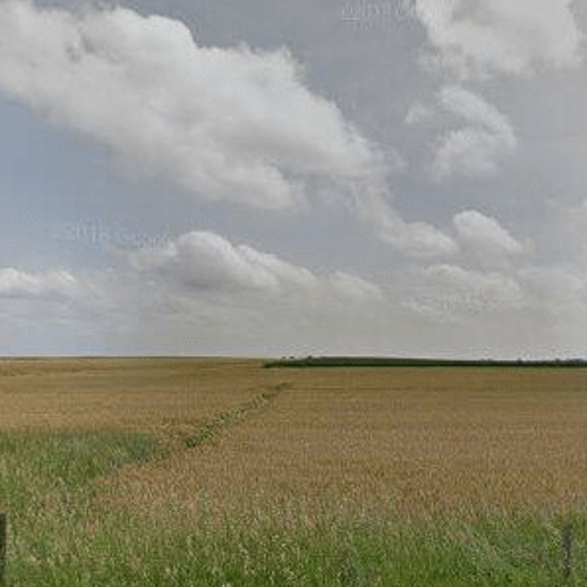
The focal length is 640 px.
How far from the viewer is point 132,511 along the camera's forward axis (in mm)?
12026

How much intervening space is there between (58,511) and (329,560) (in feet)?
21.3

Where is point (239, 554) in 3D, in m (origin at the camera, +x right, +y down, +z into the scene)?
(-0.75, 3.81, 8.86)

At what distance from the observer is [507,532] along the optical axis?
9.50 metres

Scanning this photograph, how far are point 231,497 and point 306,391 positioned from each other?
48.7m

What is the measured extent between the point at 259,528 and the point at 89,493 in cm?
611

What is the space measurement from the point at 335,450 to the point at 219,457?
4288 millimetres

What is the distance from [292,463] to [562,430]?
640 inches

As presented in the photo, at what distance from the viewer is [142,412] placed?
125 feet

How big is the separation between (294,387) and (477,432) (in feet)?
137

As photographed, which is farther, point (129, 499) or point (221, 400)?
point (221, 400)

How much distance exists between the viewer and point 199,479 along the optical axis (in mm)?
16133

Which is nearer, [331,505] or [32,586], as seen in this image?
[32,586]

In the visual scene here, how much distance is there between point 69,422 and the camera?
31251mm

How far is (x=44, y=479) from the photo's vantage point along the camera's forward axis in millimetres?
16553

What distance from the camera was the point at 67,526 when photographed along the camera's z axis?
1087 cm

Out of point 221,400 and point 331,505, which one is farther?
point 221,400

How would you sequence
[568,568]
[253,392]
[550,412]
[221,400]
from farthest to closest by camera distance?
[253,392]
[221,400]
[550,412]
[568,568]

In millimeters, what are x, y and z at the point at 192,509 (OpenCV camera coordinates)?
(-1898, 4253, 12097)

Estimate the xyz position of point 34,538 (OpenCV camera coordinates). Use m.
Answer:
(-4.01, 3.95, 10.10)

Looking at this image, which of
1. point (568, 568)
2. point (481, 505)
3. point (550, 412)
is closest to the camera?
point (568, 568)

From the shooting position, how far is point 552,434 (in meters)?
27.3

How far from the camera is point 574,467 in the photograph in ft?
55.9
